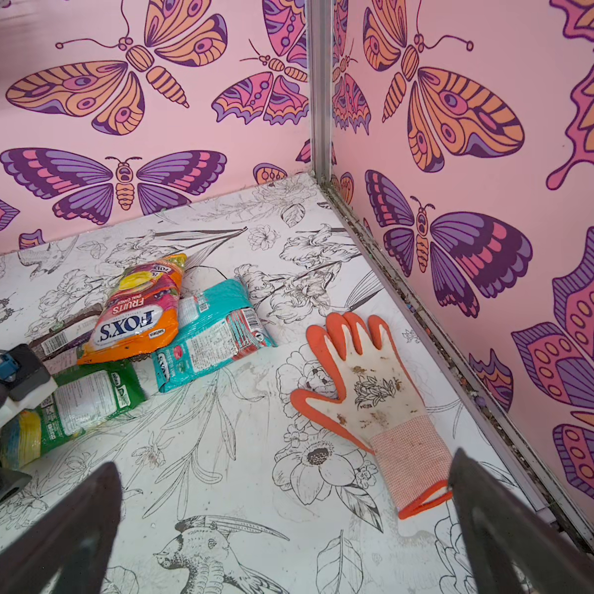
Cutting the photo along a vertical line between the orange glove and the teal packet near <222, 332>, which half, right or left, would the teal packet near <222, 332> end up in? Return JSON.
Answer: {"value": "left"}
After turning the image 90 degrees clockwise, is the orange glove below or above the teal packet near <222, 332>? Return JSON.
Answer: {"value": "below"}
